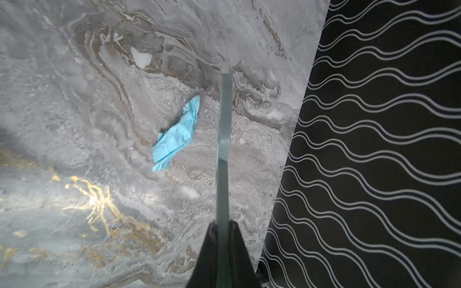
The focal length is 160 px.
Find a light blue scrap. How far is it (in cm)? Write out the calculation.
Location: (173, 139)
Opposite edges: (170, 128), (187, 144)
Span in the image = √((187 - 170)² + (144 - 128)²) = 23 px
Real span ≈ 3.1 cm
Depth = focal length · real span / span in the image = 160 · 3.1 / 23 = 21.6 cm
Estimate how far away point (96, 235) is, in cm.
19.8
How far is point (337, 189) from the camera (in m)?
0.302
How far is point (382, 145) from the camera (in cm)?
25.7
